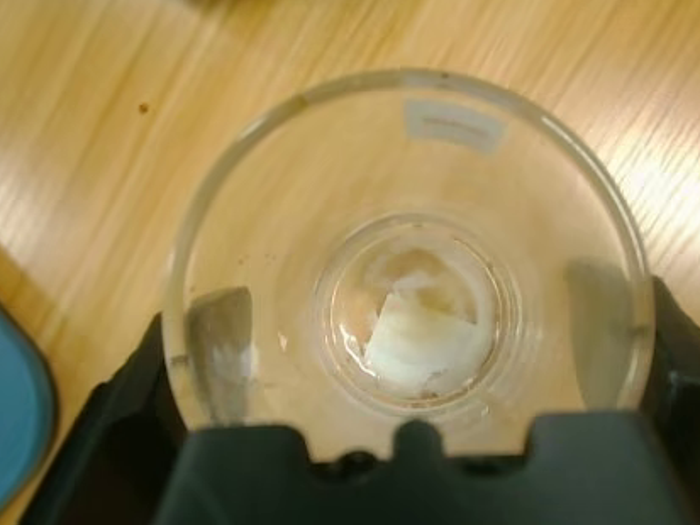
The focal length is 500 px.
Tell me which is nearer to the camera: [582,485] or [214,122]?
[582,485]

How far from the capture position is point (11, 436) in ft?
0.59

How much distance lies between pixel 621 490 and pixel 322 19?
0.16 metres

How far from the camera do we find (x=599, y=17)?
5.96 inches

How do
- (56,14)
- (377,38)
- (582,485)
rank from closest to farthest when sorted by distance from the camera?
(582,485) < (377,38) < (56,14)

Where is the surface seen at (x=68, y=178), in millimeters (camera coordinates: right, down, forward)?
(-94, -28, 186)

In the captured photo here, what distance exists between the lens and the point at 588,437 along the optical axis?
5.0 cm

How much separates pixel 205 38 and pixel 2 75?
7.5cm

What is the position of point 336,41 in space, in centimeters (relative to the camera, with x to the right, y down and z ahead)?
(-0.4, -7.0, 16.9)

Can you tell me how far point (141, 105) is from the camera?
7.17 inches

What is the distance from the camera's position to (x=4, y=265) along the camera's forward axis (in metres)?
0.19

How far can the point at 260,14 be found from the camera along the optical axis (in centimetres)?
17.6

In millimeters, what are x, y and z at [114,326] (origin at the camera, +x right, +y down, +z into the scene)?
(-79, 22, 179)

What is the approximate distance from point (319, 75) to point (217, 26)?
38mm

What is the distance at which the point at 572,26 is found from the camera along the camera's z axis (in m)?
0.15

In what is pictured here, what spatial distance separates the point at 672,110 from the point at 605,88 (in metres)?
0.02

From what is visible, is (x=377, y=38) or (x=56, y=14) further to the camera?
(x=56, y=14)

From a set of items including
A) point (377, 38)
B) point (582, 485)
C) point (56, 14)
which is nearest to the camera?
point (582, 485)

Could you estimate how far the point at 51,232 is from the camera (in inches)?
7.34

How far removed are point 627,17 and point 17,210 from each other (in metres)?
0.21

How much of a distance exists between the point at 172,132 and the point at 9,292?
0.262ft

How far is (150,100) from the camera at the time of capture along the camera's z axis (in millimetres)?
182

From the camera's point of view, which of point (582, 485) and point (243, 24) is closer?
point (582, 485)
